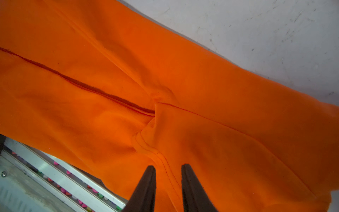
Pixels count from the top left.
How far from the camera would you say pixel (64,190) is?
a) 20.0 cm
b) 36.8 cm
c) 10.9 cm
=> a
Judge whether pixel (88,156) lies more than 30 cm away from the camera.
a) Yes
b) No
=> b
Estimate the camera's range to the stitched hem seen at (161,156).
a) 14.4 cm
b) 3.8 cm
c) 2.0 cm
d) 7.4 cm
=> a
